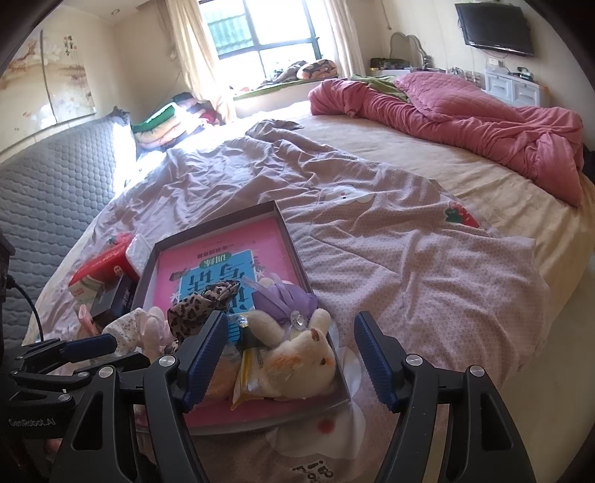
estimated depth of the leopard-print scrunchie at (203,303) (inches): 6
the spot at pixel (167,111) range from camera (inches): 56
the purple bow at (282,301) vs the spot at pixel (365,96) nearer camera: purple bow at (282,301)
further back: the shallow grey box at (273,255) or the spot at pixel (434,280): shallow grey box at (273,255)
camera-to-spot at pixel (466,167) distance (inches): 15
